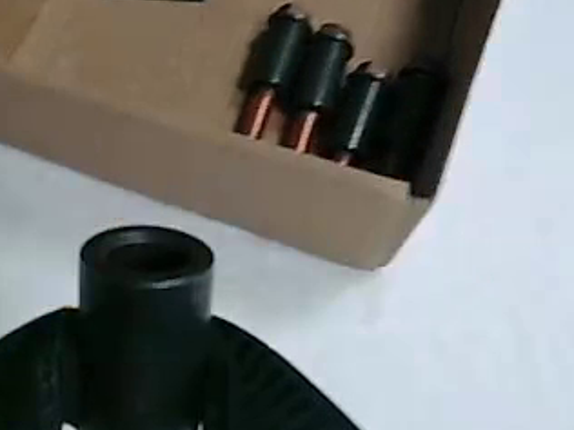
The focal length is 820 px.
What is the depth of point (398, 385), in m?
0.296
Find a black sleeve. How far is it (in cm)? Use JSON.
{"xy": [144, 309], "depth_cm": 12.4}
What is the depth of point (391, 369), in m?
0.299
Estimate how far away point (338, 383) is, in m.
0.297
